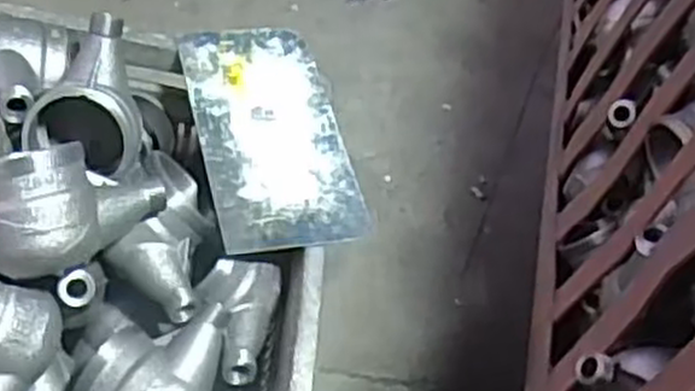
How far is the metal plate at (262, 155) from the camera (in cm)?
78.1
